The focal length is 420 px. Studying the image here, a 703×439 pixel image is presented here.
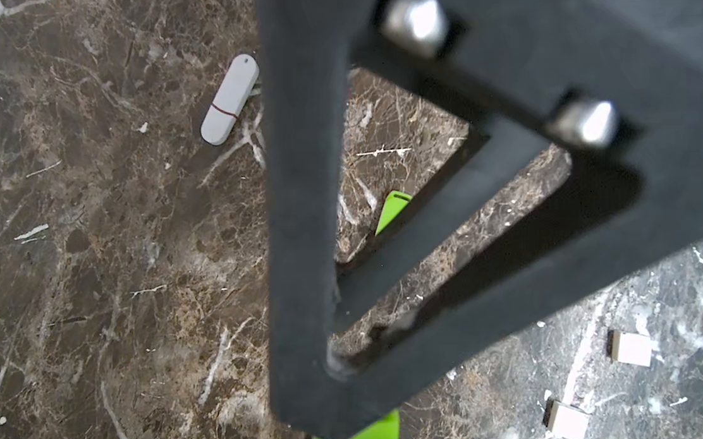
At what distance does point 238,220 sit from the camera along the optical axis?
281 millimetres

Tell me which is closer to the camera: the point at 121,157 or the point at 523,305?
the point at 523,305

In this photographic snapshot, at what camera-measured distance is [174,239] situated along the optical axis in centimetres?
28.4

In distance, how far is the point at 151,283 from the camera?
11.14 inches

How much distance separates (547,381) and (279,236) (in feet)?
0.81

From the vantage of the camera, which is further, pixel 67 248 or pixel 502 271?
pixel 67 248

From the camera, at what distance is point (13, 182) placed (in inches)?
11.85

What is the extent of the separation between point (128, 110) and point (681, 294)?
371mm

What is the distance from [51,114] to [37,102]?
0.01 meters

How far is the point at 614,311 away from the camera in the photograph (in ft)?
0.83

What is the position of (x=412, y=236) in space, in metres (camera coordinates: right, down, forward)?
(0.015, 0.004, 0.106)

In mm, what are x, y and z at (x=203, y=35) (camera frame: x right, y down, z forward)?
(-103, -120, 297)

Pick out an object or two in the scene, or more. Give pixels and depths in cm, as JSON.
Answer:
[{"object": "white drive", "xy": [231, 98], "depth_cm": 28.2}]

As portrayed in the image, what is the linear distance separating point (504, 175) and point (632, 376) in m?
0.22

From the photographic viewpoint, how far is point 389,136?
0.906ft

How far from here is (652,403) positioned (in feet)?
0.80

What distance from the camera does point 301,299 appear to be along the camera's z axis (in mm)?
65
